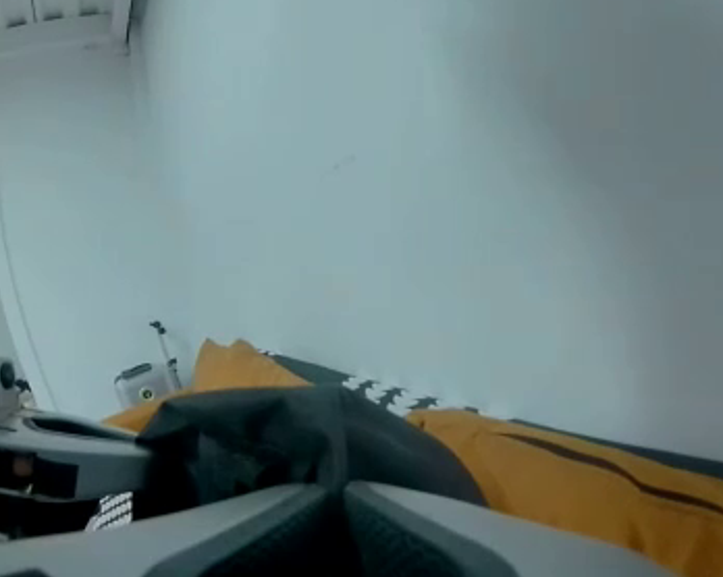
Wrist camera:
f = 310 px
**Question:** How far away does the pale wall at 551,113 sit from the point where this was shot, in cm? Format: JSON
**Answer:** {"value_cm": 25.6}

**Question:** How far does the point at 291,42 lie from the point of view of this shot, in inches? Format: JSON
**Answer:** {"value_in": 19.8}

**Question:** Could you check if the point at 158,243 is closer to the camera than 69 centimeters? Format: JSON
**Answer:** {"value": false}

